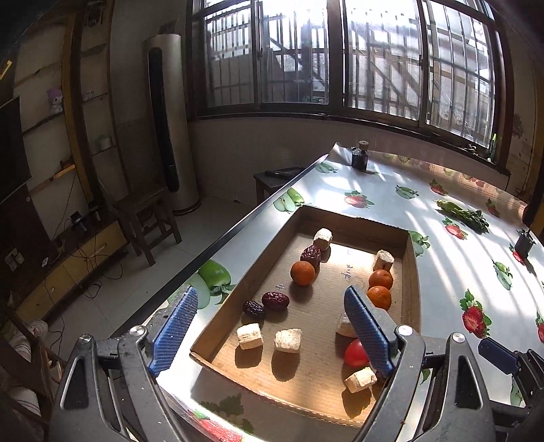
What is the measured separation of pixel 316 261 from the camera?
10.92 inches

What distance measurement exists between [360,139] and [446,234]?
1.021m

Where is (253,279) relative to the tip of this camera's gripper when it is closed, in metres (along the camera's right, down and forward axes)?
(-0.022, 0.028, 0.124)

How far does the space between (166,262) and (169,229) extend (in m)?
0.274

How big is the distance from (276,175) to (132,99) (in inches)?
54.60

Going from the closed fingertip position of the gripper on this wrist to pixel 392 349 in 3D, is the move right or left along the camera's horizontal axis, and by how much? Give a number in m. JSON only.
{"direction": "right", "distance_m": 0.046}

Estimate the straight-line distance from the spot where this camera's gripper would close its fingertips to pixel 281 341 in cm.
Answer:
8.9

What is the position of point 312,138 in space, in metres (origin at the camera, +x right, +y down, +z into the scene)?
(0.284, -0.621, 1.314)

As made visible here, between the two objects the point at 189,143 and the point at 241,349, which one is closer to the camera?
the point at 241,349

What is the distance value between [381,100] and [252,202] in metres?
1.372

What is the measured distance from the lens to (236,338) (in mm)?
206

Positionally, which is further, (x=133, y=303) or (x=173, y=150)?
(x=173, y=150)

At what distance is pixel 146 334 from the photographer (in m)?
0.068

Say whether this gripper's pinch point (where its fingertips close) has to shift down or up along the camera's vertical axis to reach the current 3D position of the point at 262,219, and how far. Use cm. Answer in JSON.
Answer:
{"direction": "up", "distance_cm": 5.1}

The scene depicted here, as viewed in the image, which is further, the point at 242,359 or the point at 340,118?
the point at 340,118

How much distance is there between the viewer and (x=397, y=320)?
208 millimetres

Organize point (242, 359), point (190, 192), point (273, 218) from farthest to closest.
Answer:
point (190, 192), point (273, 218), point (242, 359)

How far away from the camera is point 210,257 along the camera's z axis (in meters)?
0.282

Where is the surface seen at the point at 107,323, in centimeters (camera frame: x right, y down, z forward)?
(-99.5, 57.5, 88.0)

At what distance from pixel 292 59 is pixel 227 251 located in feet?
5.188

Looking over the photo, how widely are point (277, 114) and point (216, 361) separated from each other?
1509mm

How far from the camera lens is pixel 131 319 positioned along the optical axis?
20.8cm

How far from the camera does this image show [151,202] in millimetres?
1235

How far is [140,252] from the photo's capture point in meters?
1.405

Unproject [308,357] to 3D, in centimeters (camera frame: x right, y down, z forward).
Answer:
(3.9, 13.2, 18.5)

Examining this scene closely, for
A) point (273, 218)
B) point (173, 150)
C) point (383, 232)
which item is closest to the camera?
point (383, 232)

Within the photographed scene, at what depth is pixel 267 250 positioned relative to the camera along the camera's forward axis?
282mm
